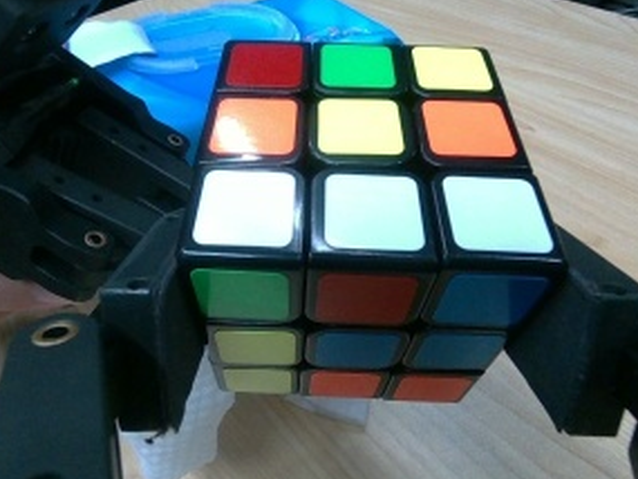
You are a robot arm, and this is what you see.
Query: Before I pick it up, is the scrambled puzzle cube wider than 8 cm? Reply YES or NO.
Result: NO
